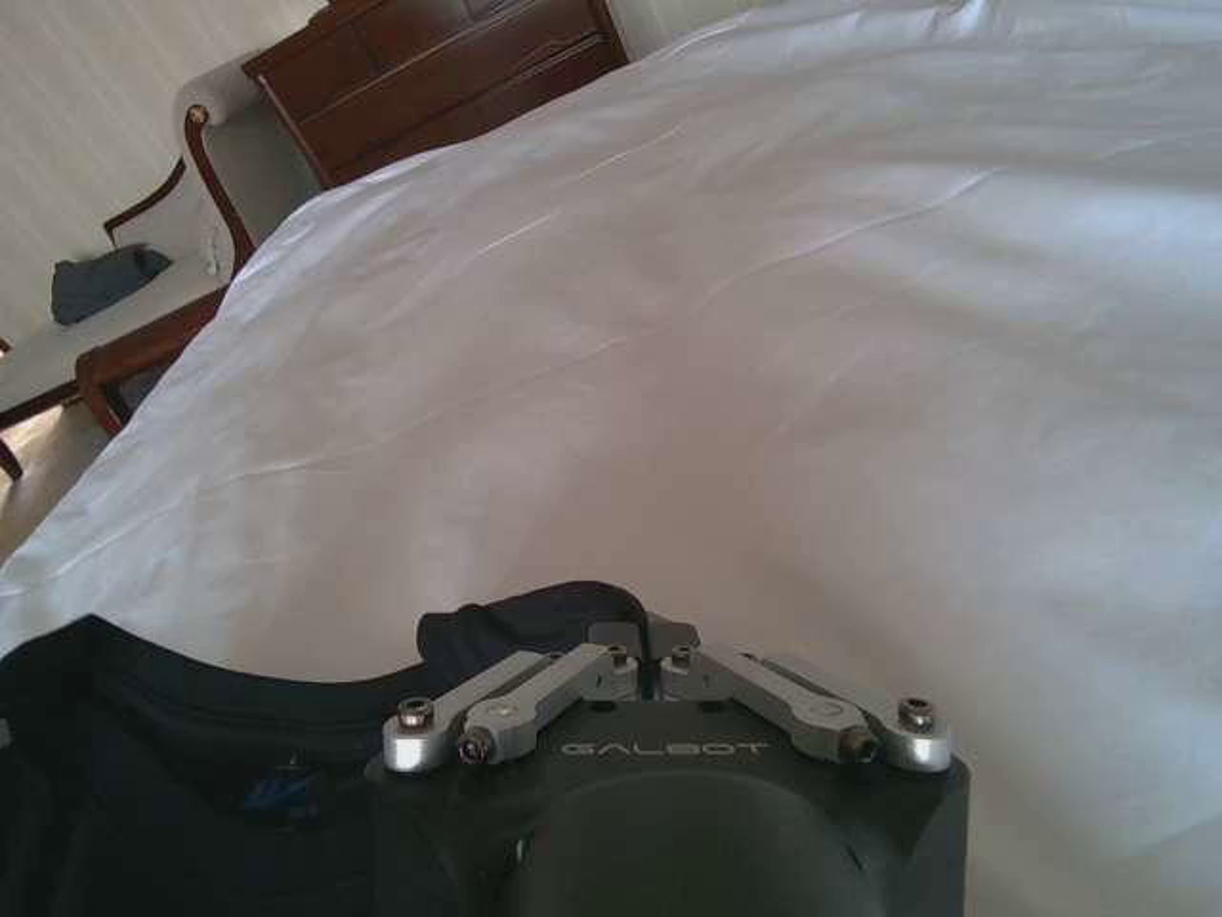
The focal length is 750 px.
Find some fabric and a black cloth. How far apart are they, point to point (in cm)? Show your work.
Fabric: at (808, 335), depth ≈ 37.6 cm
Black cloth: at (90, 285), depth ≈ 305.3 cm
Gap across the image ≈ 230.9 cm
Depth gap = 305.3 − 37.6 = 267.7 cm
Straight-line distance = √(gap across the image² + depth gap²) = √(230.9² + 267.7²) = 353.5 cm
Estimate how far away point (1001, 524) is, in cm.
25.8
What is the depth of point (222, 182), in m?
2.415
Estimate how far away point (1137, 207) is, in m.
0.339
